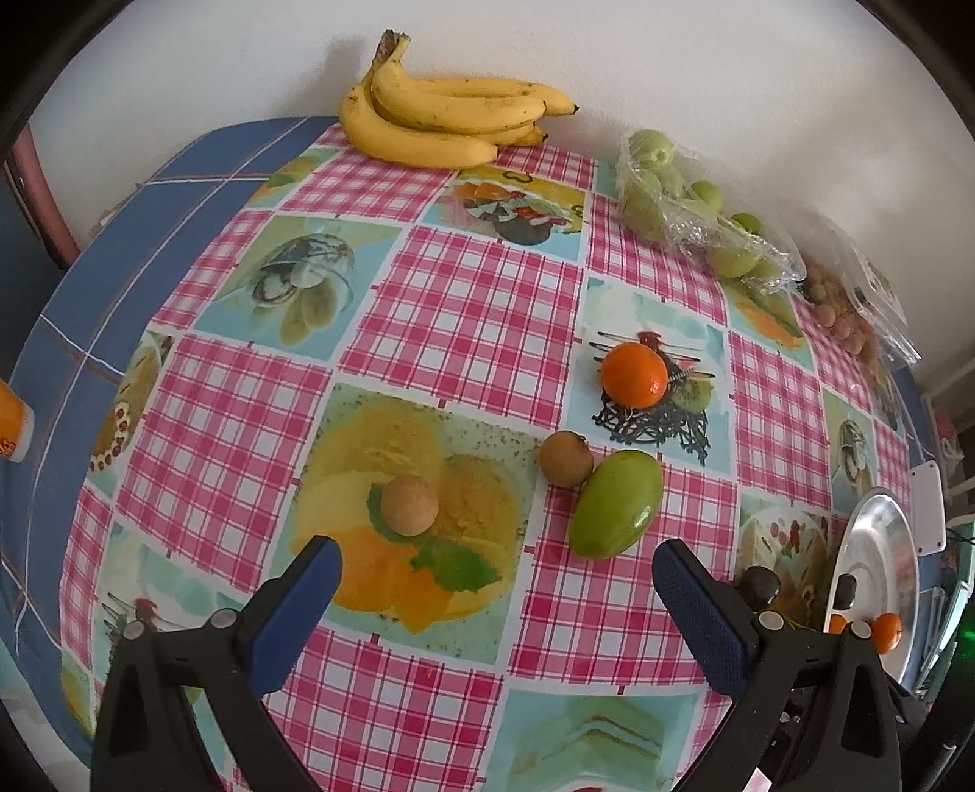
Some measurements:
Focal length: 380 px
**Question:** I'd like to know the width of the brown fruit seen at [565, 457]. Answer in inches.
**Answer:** around 1.0 in

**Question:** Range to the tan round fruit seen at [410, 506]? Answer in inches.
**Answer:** around 5.9 in

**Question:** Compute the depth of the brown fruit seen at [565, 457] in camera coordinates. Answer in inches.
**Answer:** around 6.5 in

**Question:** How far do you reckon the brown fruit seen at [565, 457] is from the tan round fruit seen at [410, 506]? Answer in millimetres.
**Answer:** around 71 mm

